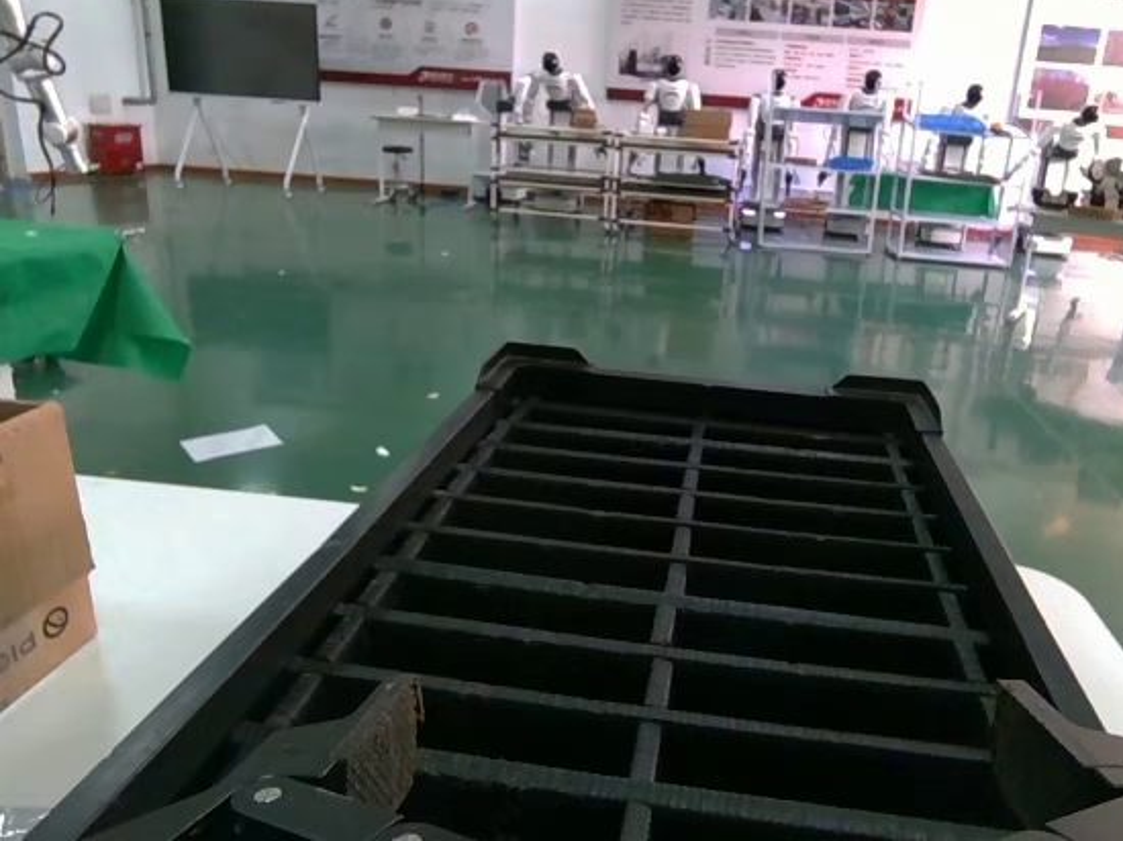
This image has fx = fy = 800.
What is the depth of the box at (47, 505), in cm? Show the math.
Actual size ≈ 16.8 cm
Opposite edges: (47, 403), (47, 672)
Apparent size = 672 − 403 = 269 px
Depth = focal length × actual size ÷ apparent size = 800 × 16.8 ÷ 269 = 50.0 cm
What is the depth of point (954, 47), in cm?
587.7
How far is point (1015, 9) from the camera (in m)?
5.765
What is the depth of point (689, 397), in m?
0.601
